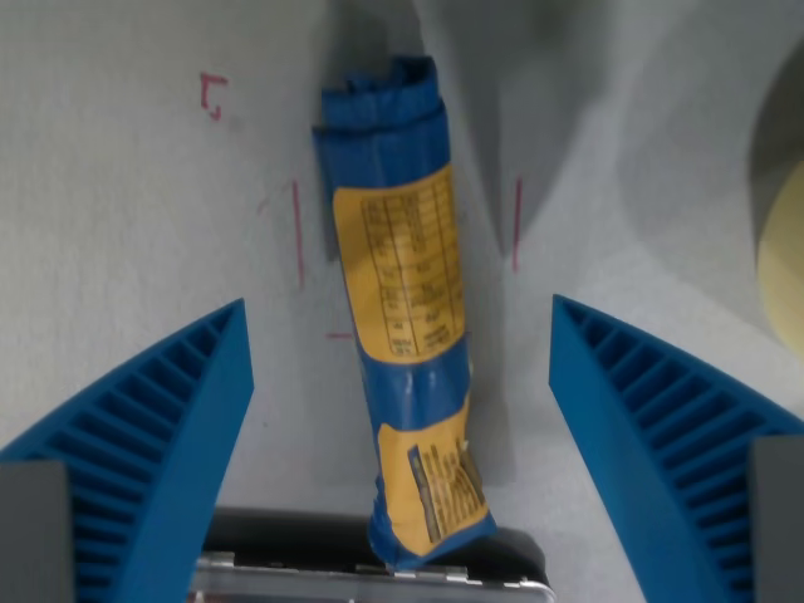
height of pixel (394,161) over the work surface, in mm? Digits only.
36
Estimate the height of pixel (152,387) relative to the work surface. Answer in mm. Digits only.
112
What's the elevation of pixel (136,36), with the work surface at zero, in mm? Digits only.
0
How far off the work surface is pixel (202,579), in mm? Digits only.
17
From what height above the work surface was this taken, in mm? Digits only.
214
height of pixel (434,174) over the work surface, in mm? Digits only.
34
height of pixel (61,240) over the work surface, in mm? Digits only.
0
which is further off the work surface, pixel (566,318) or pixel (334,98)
pixel (566,318)
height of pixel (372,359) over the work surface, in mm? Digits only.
29
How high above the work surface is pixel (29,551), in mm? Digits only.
147
